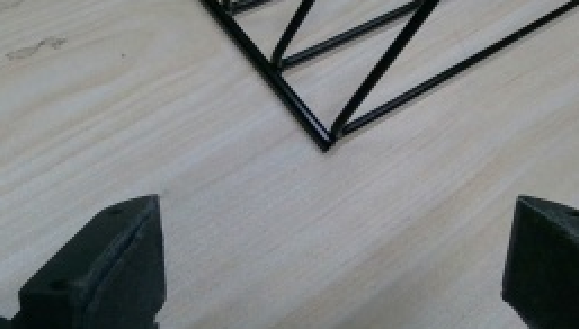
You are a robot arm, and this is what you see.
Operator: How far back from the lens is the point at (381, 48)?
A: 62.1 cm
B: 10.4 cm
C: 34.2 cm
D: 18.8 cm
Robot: D
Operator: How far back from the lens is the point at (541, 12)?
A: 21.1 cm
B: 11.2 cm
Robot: A
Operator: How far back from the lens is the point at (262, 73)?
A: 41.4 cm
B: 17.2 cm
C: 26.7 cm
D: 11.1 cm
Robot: B
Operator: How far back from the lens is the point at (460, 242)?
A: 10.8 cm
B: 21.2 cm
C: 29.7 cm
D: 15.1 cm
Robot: D
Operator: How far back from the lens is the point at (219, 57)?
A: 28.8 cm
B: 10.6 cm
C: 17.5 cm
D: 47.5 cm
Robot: C
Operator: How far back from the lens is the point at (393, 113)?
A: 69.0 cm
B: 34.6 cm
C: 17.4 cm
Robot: C
